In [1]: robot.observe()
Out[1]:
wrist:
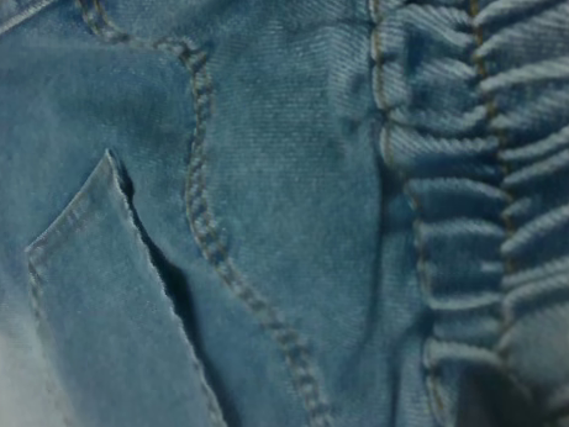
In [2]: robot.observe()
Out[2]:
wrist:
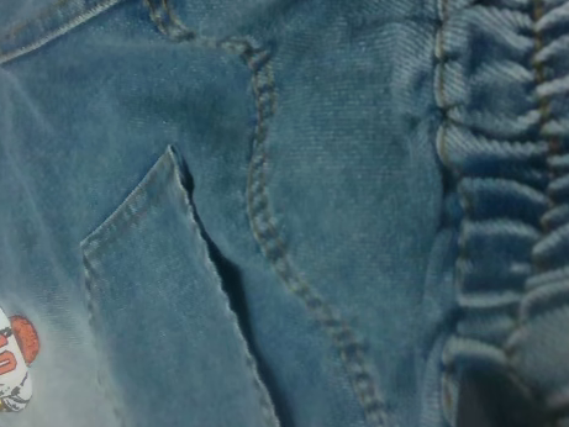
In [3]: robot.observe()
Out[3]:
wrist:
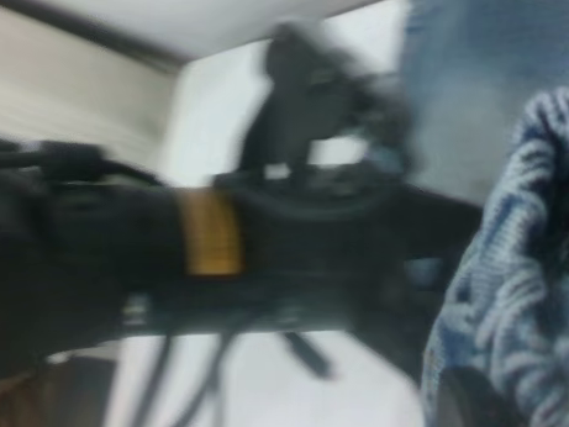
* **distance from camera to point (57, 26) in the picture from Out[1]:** 19.7 cm
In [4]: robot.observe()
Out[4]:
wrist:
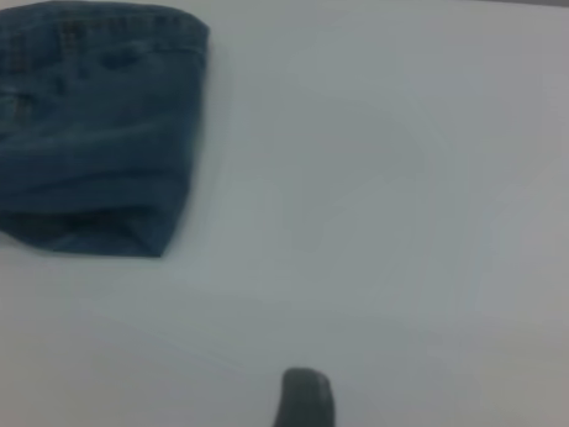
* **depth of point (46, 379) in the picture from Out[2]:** 36.1 cm
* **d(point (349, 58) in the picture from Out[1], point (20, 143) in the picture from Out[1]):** 16.8 cm
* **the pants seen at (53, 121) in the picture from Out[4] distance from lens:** 60.3 cm
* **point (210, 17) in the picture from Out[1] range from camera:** 17.4 cm
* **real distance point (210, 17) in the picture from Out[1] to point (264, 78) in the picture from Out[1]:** 2.1 cm
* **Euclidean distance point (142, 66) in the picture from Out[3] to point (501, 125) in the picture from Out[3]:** 69.6 cm
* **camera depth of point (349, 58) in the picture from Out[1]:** 14.6 cm
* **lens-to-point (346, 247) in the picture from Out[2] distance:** 17.1 cm
